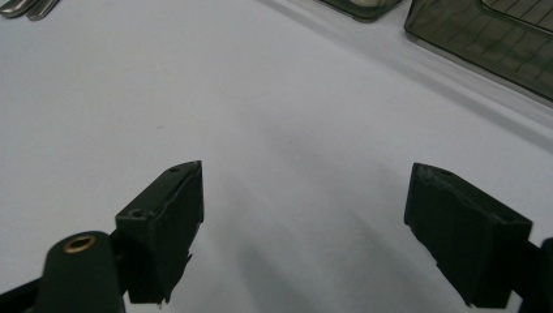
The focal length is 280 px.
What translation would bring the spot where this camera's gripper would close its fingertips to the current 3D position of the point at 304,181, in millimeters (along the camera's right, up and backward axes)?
(4, -5, -16)

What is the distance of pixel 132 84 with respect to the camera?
176 millimetres

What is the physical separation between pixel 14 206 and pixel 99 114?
0.061 meters

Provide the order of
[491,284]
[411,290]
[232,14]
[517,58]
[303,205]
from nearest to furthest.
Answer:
[491,284], [411,290], [303,205], [517,58], [232,14]

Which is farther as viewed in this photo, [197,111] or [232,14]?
[232,14]

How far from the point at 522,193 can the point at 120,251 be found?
15.3 centimetres

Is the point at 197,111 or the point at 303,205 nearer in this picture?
the point at 303,205

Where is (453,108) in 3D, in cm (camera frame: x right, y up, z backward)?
(9.5, 2.5, -15.1)

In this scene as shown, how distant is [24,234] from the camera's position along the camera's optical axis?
0.123 m

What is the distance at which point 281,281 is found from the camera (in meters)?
0.105

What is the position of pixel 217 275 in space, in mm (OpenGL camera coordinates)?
(-22, -45, -107)

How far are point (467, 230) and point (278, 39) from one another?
6.42 inches

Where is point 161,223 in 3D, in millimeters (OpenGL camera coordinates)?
(-26, -15, -64)

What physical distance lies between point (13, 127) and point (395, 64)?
227mm

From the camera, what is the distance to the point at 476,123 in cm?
14.4

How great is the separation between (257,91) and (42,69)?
0.152 m

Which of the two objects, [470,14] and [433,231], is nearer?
[433,231]

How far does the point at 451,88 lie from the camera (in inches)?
6.27

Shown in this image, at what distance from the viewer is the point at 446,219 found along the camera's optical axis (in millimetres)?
76

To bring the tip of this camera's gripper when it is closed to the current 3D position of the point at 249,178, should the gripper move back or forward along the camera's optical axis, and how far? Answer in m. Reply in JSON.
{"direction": "forward", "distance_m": 0.019}

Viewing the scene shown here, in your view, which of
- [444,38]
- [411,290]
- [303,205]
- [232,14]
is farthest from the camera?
[232,14]

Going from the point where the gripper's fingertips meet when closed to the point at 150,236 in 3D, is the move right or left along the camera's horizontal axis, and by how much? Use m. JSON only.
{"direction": "left", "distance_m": 0.036}

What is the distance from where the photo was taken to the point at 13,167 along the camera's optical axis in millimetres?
145

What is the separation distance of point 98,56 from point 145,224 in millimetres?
185

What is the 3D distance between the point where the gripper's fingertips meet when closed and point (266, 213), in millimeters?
23

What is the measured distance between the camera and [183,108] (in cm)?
16.1

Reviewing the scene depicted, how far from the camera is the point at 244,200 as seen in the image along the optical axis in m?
0.125
